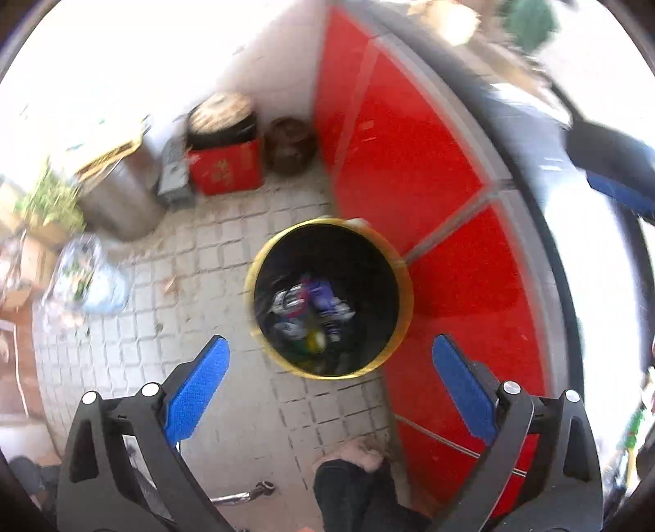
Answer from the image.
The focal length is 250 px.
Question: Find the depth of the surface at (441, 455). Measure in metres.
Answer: About 0.406 metres.

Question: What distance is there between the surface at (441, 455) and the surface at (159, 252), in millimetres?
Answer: I'd say 1099 millimetres.

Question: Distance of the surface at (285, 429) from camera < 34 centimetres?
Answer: no

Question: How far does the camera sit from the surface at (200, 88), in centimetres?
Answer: It's about 63.9 centimetres away.

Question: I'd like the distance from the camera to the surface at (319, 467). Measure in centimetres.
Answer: I'd say 59.0 centimetres.

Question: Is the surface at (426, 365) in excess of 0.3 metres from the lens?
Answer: yes

